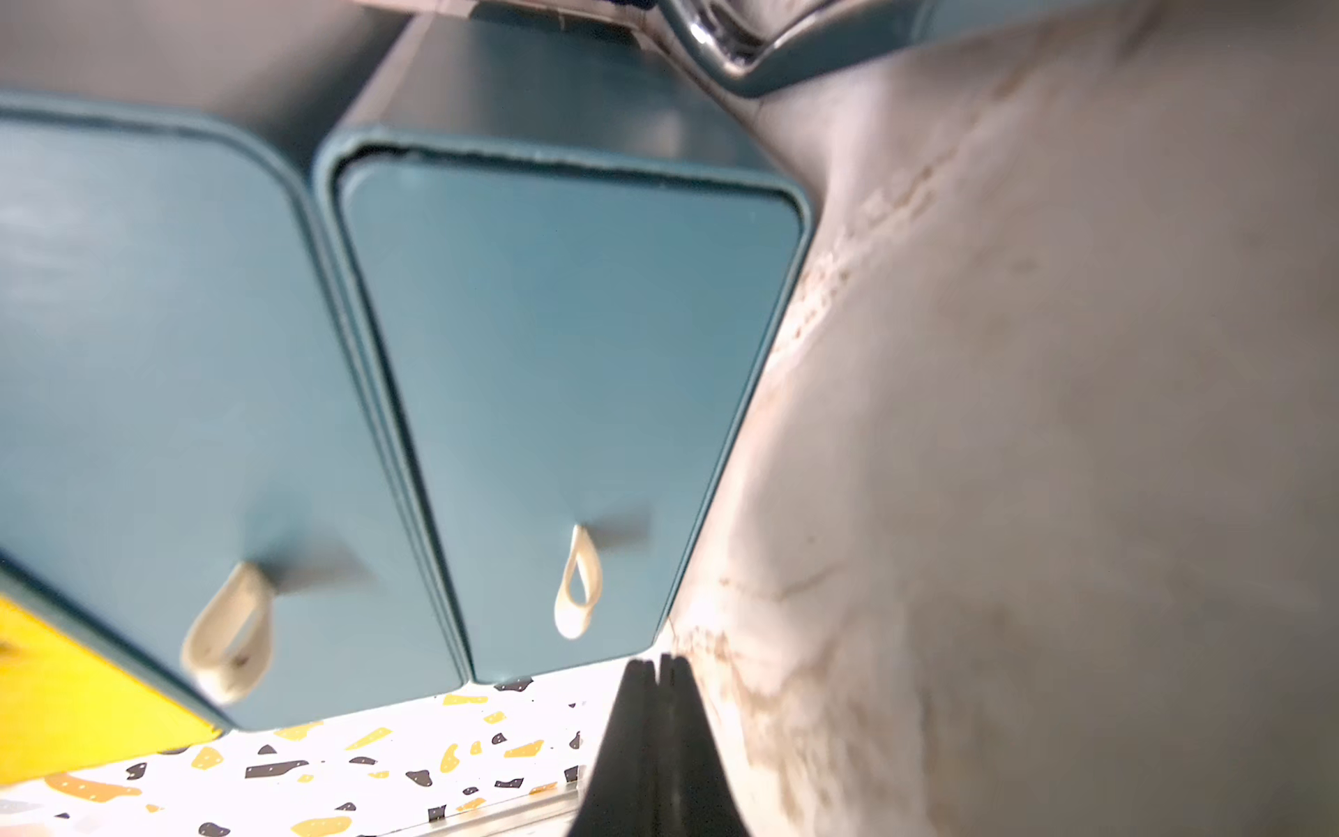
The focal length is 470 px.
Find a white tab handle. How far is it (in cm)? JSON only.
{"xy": [583, 559], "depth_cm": 11.7}
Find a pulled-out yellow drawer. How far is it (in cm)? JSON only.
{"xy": [109, 716], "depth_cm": 12.8}
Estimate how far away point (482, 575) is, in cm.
12.4
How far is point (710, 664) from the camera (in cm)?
14.4
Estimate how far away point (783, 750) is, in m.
0.103
